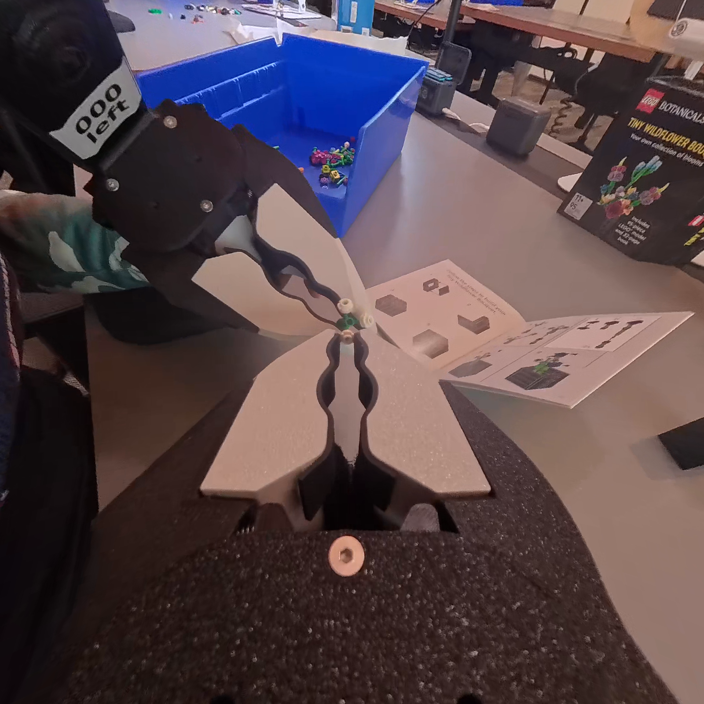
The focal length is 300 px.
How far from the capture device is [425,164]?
44.2 cm

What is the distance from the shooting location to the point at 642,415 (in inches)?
8.55

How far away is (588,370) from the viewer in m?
0.147

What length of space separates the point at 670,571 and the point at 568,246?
0.313 metres

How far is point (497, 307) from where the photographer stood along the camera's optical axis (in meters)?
0.270

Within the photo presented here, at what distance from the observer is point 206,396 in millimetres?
199

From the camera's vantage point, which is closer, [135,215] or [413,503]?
[413,503]

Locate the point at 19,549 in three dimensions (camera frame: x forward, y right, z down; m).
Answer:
(0.147, -0.165, 0.098)

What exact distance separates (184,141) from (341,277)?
9.7cm

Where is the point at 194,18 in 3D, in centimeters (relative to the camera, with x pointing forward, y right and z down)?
(75.5, -40.4, -85.2)

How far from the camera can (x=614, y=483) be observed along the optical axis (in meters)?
0.186

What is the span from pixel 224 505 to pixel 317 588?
2.6 centimetres

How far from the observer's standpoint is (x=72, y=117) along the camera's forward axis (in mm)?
105

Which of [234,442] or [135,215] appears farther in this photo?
[135,215]

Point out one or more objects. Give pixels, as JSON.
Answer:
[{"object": "blue plastic open-fronted bin", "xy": [384, 140]}]

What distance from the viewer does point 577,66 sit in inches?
53.78

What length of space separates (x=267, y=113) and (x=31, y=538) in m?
0.515

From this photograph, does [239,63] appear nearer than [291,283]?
No
